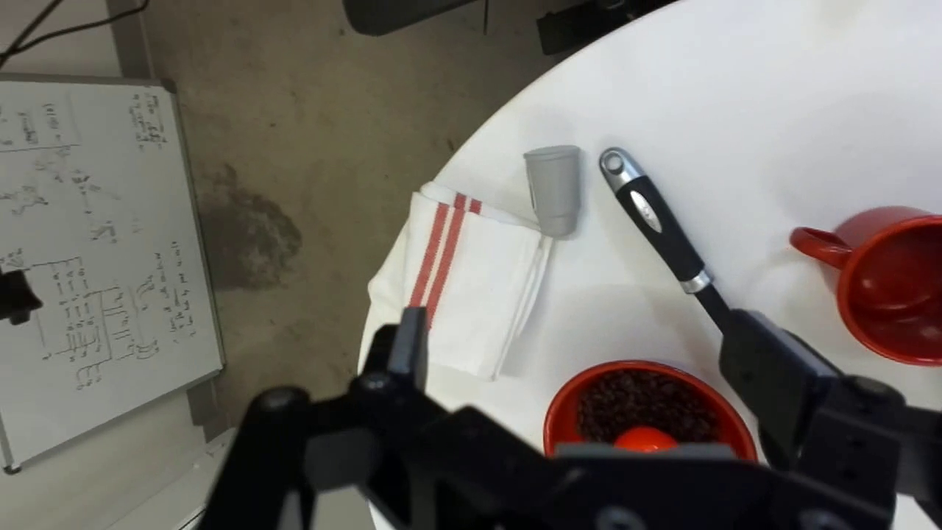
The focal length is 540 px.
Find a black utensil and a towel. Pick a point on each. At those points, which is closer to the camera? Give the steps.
Black utensil: pixel (633, 186), depth ≈ 42.0 cm
Towel: pixel (472, 267), depth ≈ 48.1 cm
Depths: 42.0 < 48.1
Closer to the camera: black utensil
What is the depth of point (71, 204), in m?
1.478
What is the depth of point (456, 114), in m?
1.303
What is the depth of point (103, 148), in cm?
153.6
